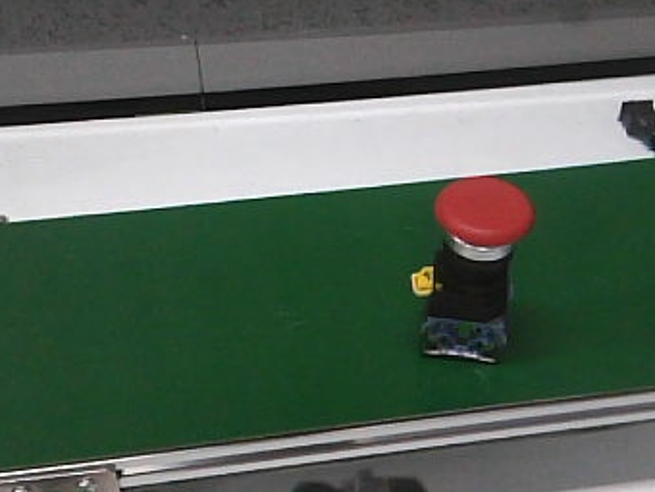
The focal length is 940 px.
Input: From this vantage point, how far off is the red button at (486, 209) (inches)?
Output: Around 14 in.
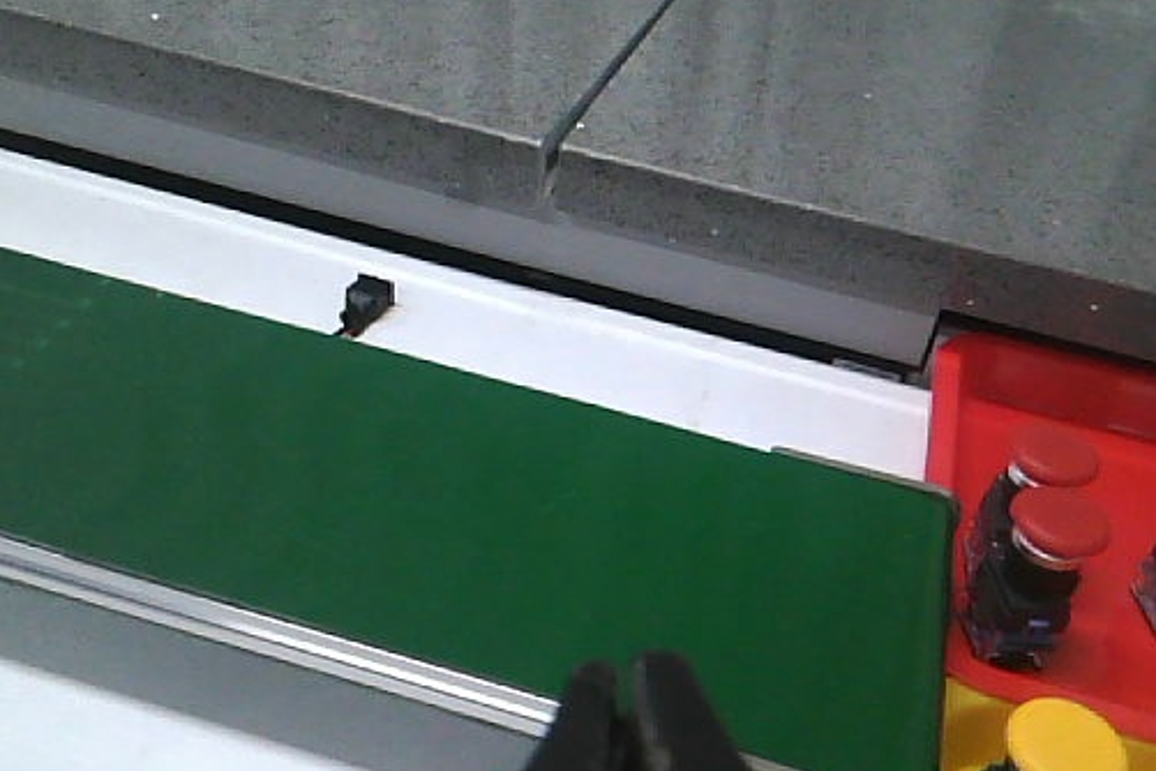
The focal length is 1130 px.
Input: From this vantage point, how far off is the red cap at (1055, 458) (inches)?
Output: Around 19 in.
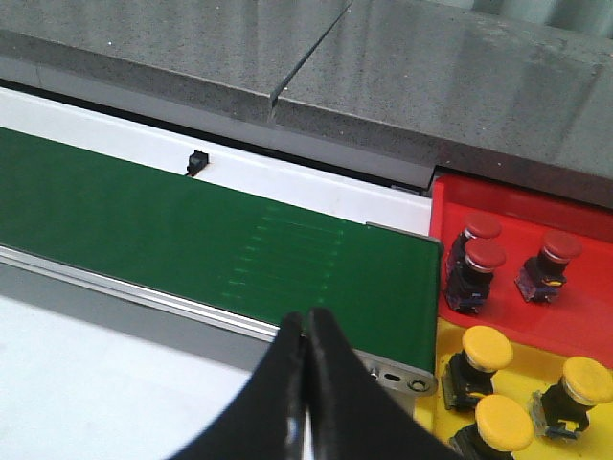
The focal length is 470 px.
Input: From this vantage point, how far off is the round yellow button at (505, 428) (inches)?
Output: Around 12 in.
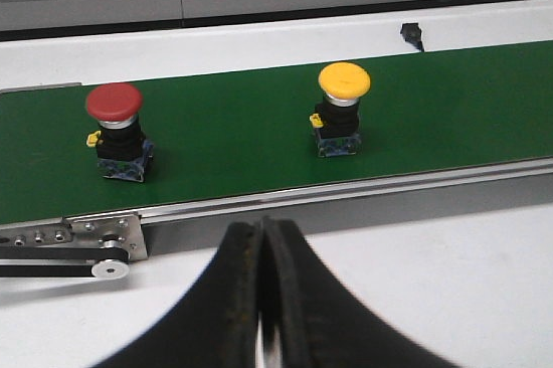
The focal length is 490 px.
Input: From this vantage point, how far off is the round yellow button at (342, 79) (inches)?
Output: Around 15 in.
